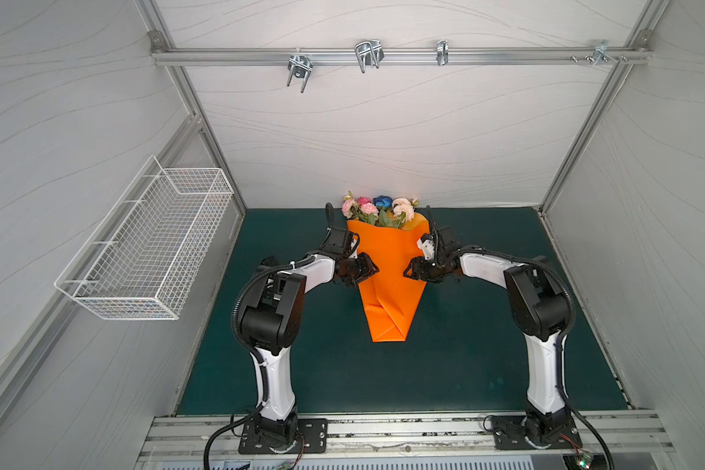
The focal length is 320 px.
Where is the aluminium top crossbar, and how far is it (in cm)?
(162, 57), 79.1 cm
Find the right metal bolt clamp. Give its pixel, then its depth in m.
(600, 52), 0.784 m
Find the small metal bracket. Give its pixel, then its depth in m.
(441, 55), 0.801 m
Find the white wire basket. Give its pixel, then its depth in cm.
(145, 260), 69.6 cm
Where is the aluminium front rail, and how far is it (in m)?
(167, 436), 0.763 m
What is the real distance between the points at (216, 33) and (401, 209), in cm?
73.6
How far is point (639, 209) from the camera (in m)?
0.828
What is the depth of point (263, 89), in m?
0.917
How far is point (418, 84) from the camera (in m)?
0.900
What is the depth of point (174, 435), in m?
0.766
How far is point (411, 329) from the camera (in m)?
0.924
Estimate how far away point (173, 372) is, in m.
0.844
